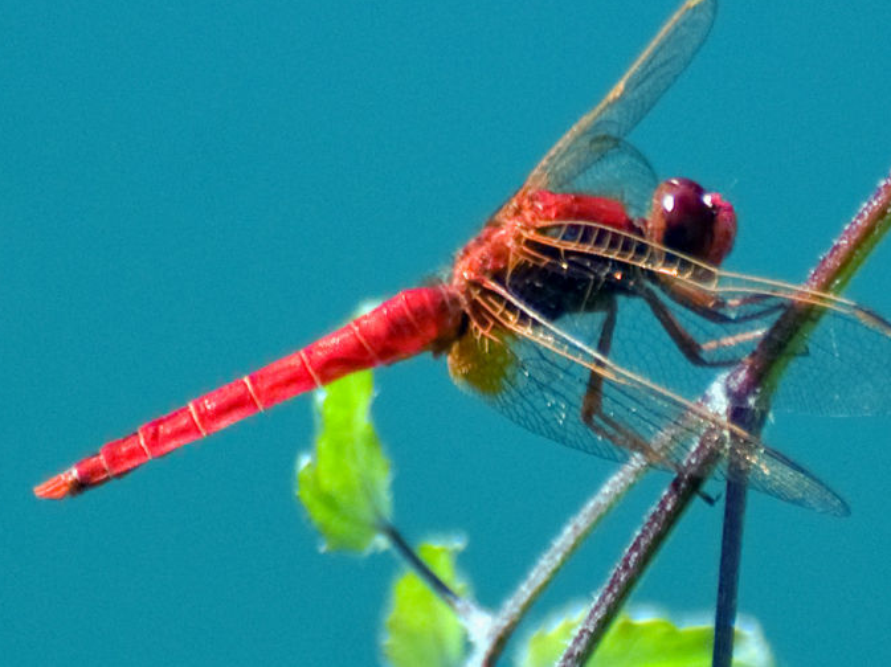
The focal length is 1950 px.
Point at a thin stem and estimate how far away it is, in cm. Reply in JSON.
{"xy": [433, 577], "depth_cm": 10.5}
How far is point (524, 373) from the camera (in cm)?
11.1
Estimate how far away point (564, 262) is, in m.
0.111
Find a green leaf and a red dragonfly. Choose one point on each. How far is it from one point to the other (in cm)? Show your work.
Green leaf: at (346, 469), depth ≈ 10.8 cm
Red dragonfly: at (577, 306), depth ≈ 11.1 cm
Gap in the image plane ≈ 1.5 cm
Depth gap = 11.1 − 10.8 = 0.3 cm
Distance = √(gap in the image plane² + depth gap²) = √(1.5² + 0.3²) = 1.5 cm
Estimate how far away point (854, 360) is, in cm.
10.4
